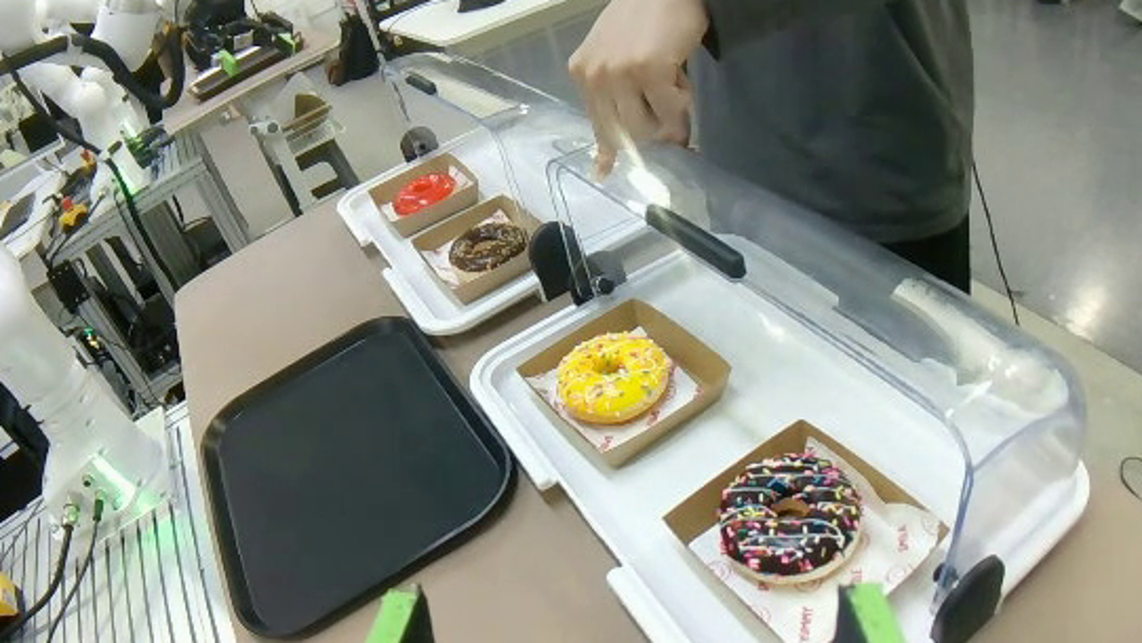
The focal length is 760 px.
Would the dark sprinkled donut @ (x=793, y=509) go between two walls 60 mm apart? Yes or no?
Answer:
no
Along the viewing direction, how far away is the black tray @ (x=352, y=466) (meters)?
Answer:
0.649 m
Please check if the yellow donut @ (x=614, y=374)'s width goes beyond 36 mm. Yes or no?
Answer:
yes
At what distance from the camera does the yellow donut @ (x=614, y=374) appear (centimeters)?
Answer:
59.8 cm
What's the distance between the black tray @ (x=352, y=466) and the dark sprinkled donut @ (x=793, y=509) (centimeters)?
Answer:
38.9 cm
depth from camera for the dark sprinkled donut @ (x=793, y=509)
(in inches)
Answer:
18.2 in
